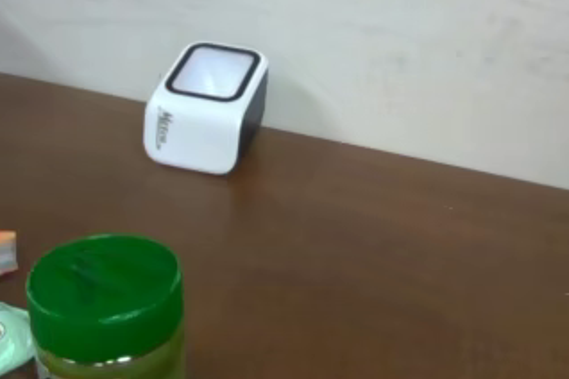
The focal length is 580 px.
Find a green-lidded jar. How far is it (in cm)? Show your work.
Pixel: (104, 281)
Edges: (36, 344), (183, 339)
Span in pixels = √((183 - 36)² + (344 - 339)²) = 147 px
Actual span ≈ 6.1 cm
Depth = focal length · actual span / span in pixels = 580 · 6.1 / 147 = 24.1 cm
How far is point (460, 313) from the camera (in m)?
0.407
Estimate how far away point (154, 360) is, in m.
0.257
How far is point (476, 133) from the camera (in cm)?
60.6
